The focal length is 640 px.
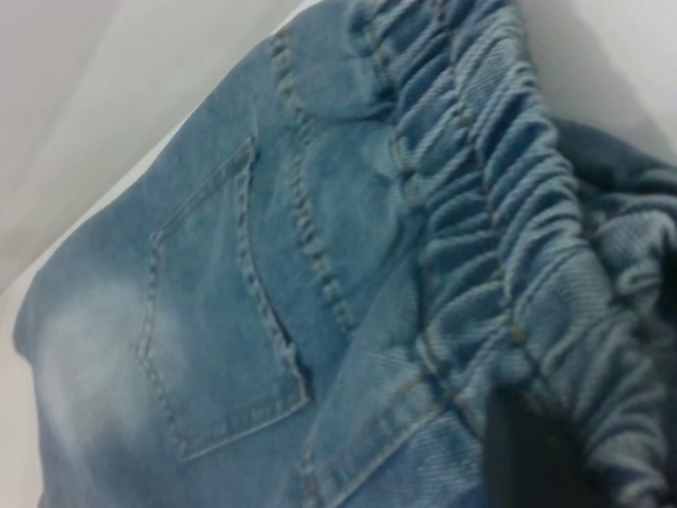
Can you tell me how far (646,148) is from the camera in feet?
0.57

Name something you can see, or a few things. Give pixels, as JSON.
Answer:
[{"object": "ruched waistband", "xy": [508, 212]}]

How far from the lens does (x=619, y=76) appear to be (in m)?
0.18

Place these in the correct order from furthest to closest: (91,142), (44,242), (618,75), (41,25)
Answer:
(44,242) → (91,142) → (41,25) → (618,75)

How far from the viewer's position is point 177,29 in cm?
36.3

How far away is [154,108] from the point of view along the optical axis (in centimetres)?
45.0

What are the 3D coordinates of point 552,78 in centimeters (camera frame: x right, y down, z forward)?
(6.8, -5.6, 20.0)

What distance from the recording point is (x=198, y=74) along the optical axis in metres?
0.41

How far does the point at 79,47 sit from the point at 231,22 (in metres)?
0.09

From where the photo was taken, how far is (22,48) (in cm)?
37.2

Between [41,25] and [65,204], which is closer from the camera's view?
[41,25]

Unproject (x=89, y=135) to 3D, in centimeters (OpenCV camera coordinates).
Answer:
(-18.2, -9.3, 48.5)

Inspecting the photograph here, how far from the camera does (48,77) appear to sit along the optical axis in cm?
40.4

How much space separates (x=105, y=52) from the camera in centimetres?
38.1

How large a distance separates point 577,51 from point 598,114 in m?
0.02

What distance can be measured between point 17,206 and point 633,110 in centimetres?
58.4

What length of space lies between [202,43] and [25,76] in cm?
11.6

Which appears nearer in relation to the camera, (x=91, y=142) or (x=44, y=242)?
(x=91, y=142)
